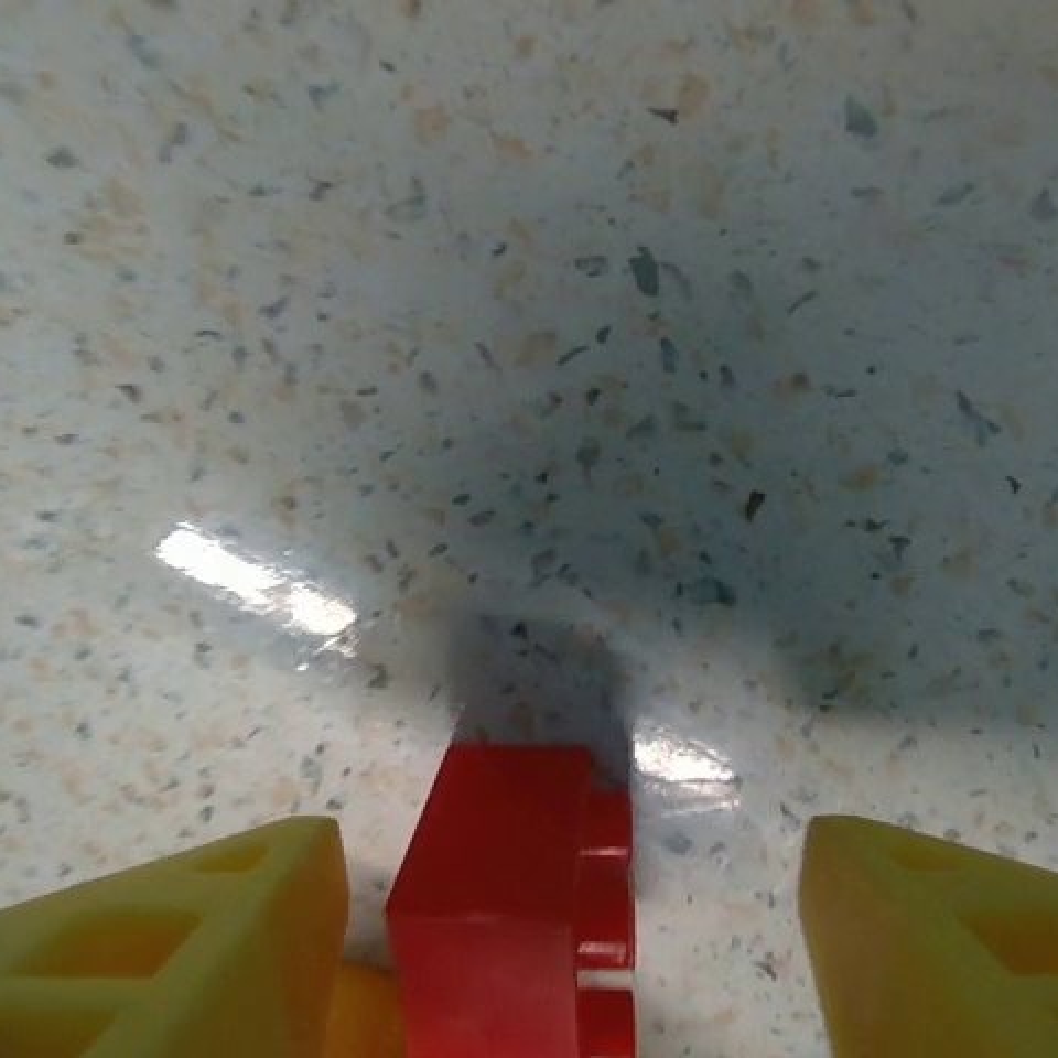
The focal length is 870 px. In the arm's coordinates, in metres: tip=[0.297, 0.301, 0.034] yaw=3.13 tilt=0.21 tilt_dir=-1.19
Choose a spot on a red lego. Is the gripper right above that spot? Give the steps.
Red lego: pixel (514, 893)
Spot straight below the gripper: (571, 858)
Offset right in the image ~ -0.005 m
Offset up in the image ~ -0.001 m
Image right, in the arm's axes = (cos(yaw), sin(yaw)) = (cos(3.13), sin(3.13)) = (-1.000, 0.012)
Image up, in the arm's axes = (-sin(yaw), cos(yaw)) = (-0.012, -1.000)
Move = offset right * image right + offset up * image up = -0.005 * (-1.000, 0.012) + (-0.001) * (-0.012, -1.000) = (0.005, 0.001) m
Target = tip + move = (0.297, 0.301) + (0.005, 0.001) = (0.302, 0.302) m
Length of the move = sqrt(0.005**2 + 0.001**2) = 0.005 m
Lined up (within 0.02 m)? 0.005 < 0.02, so yes
